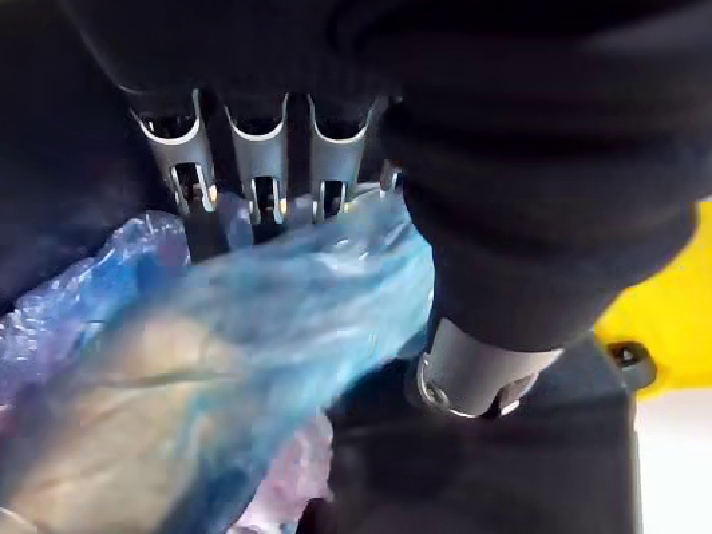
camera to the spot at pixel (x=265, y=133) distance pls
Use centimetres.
14 centimetres
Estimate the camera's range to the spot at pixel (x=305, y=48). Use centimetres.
7 centimetres
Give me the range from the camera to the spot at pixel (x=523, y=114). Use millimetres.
54 millimetres
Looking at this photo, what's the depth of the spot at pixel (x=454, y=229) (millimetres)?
78 millimetres
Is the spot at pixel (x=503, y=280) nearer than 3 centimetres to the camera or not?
no
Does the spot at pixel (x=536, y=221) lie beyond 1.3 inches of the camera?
yes
